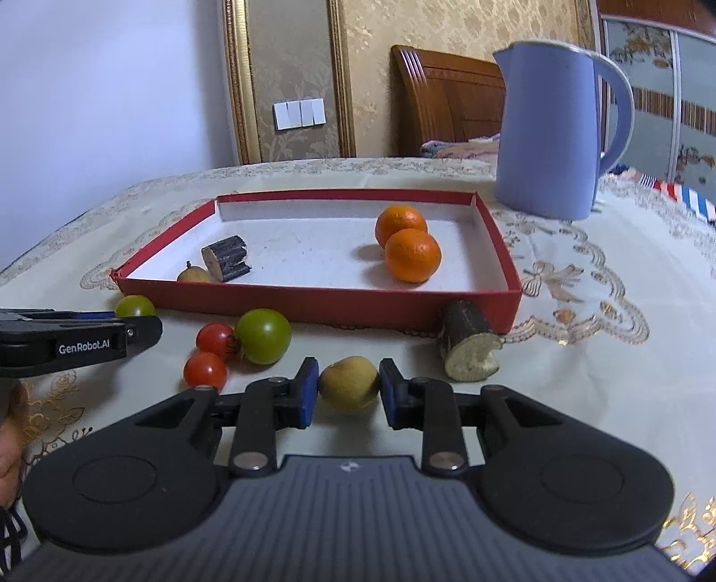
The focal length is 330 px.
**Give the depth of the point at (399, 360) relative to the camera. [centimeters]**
I'd estimate 19.6 centimeters.

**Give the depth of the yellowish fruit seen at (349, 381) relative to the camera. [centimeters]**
I'd estimate 13.0 centimeters.

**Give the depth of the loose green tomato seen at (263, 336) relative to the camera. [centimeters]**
I'd estimate 18.7 centimeters.

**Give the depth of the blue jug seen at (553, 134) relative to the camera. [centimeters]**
I'd estimate 32.5 centimeters.

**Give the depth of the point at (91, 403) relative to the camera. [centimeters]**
I'd estimate 16.5 centimeters.

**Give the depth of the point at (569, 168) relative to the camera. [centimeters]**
I'd estimate 33.4 centimeters.

